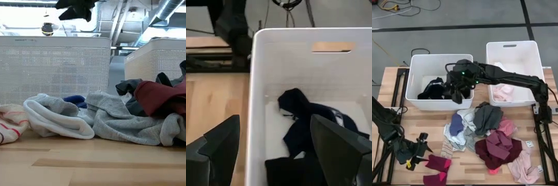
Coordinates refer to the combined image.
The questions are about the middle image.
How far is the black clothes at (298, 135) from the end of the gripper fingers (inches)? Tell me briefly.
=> Approximately 10.8 in.
